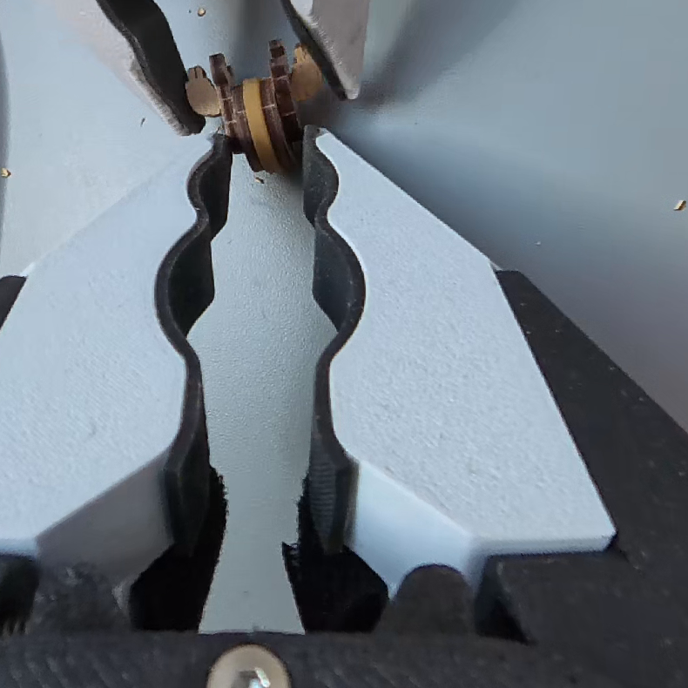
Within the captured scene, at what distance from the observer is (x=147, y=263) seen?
94mm

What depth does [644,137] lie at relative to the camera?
131 mm

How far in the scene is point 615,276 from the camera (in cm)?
13.6

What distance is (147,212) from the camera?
103mm

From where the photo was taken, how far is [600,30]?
130 mm

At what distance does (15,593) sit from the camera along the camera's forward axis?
0.213 feet

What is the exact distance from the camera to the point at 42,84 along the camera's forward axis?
172mm

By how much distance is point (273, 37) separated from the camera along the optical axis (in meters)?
0.151
